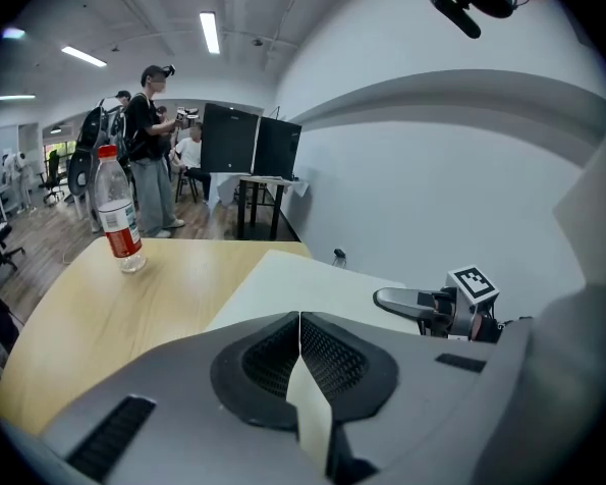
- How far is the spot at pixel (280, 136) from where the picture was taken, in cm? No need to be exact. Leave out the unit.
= 107
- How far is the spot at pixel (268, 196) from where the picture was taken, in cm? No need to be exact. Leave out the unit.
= 300
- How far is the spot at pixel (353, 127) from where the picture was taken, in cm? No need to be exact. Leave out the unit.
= 94
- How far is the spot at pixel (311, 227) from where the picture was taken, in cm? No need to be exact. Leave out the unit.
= 154
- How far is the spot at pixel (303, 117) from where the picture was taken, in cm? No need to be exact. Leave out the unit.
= 153
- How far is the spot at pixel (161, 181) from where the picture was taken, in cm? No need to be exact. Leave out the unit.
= 104
